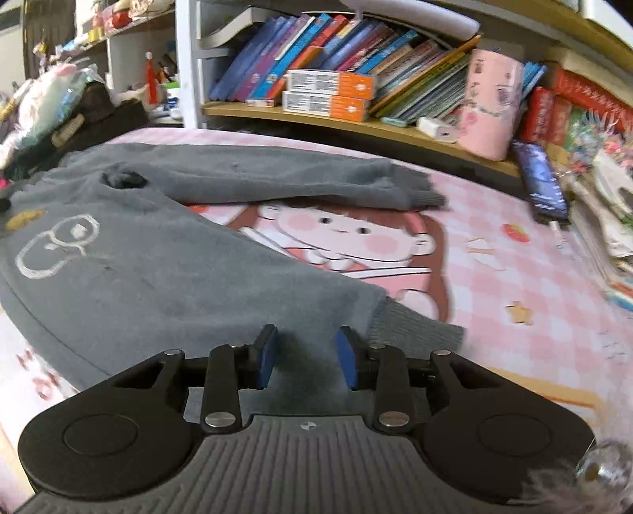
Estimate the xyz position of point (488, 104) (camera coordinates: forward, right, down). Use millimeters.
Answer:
(308, 253, -220)

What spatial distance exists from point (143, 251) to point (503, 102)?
46.1cm

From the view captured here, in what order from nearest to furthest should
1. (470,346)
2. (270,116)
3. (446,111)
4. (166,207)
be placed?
1. (470,346)
2. (166,207)
3. (446,111)
4. (270,116)

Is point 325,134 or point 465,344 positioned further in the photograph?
point 325,134

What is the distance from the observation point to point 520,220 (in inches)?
11.94

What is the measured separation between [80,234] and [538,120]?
641mm

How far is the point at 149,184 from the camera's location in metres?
0.28

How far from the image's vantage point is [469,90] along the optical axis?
12.72 inches

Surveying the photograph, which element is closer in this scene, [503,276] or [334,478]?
[334,478]

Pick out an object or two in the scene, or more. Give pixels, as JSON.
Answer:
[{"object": "ribbed cuff", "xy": [415, 324]}]

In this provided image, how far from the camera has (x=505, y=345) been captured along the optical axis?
0.543 ft

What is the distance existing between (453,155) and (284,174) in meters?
0.28

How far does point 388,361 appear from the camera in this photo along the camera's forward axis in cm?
8.2

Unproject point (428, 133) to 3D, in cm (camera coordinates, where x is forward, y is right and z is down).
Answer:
(39.5, 18.9, -19.9)

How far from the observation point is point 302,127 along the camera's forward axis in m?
0.51

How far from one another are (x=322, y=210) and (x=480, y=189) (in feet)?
0.82

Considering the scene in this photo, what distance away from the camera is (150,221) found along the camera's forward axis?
9.48 inches

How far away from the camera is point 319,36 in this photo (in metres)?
0.42
